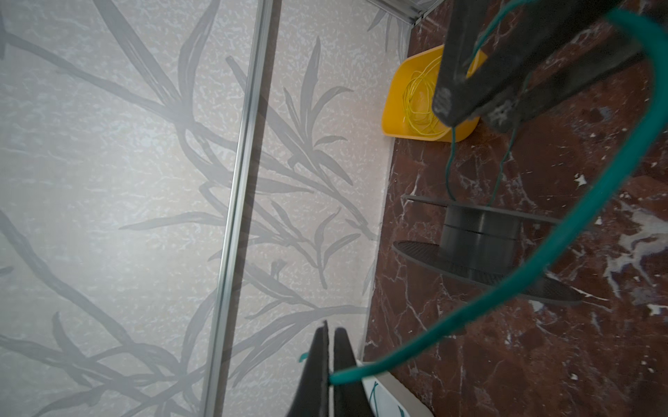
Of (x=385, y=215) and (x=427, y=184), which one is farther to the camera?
(x=385, y=215)

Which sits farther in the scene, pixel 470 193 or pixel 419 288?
pixel 419 288

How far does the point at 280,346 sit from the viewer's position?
24.02 inches

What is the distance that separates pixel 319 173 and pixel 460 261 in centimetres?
41.9

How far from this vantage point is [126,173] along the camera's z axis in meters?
0.468

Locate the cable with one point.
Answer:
(364, 368)

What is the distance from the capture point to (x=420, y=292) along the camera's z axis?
1.642ft

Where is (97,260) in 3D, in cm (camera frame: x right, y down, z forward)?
(-46.1, 9.7, 45.8)

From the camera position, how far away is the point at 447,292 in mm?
441

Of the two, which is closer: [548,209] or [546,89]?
[546,89]

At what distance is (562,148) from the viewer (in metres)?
0.311

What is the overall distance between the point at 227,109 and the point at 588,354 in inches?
27.29

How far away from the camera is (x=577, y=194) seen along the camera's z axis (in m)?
0.292

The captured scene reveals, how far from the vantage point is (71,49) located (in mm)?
424

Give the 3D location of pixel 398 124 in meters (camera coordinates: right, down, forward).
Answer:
(0.168, -0.200, 0.605)

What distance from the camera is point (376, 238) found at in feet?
2.293

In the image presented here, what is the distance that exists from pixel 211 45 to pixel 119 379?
0.685 m

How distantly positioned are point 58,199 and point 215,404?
52.0 centimetres
